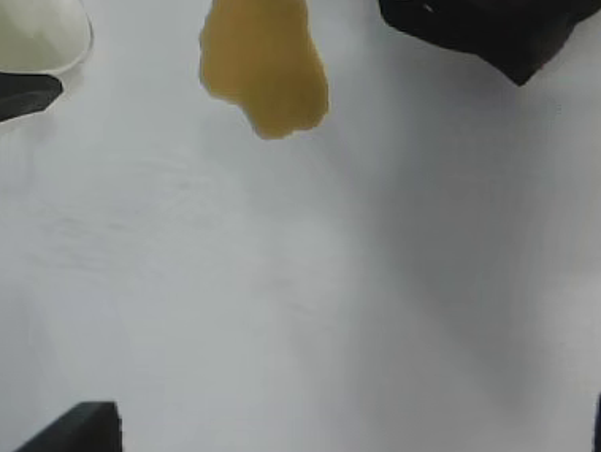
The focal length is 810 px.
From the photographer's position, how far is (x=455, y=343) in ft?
1.017

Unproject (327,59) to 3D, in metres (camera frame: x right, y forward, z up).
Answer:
(0.011, 0.329, 0.067)

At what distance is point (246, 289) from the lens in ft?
1.203

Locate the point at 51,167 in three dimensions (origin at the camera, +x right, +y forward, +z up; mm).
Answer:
(-129, 433, 30)

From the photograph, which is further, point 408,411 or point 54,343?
point 54,343

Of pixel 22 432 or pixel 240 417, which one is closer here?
pixel 240 417

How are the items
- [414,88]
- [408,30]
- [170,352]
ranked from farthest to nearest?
[170,352]
[414,88]
[408,30]

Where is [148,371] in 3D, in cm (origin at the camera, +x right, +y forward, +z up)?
(-7.5, 40.7, -7.3)

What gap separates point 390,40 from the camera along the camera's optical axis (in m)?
0.314

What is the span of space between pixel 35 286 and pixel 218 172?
144 mm

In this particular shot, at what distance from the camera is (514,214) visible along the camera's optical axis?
0.293 metres

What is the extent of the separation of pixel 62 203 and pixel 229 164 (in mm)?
113

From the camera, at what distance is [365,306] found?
0.332m

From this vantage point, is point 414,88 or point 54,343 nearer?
point 414,88

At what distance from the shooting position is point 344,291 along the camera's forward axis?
33.7 cm

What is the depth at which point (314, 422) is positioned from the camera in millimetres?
351

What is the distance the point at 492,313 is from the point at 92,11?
9.52 inches

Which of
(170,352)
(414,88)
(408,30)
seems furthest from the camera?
(170,352)

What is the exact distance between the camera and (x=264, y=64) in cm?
34.2

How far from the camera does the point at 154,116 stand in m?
0.388

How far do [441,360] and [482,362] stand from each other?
17 mm

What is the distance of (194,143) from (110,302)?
0.099m
